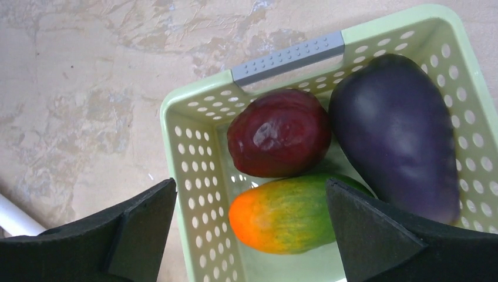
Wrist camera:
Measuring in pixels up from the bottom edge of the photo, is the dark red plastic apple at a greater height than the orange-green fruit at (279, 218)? yes
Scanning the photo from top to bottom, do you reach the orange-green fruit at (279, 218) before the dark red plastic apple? no
